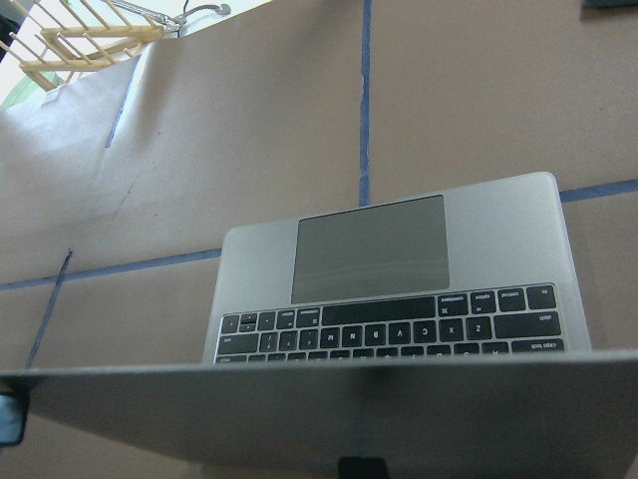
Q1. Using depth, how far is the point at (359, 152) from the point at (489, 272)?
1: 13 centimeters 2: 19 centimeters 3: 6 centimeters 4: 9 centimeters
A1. 2

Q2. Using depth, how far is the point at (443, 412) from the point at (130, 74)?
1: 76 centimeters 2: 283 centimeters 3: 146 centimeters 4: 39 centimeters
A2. 1

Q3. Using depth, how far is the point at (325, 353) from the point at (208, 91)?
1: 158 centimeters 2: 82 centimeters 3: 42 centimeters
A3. 3

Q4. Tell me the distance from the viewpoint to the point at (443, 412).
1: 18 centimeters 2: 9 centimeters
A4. 1

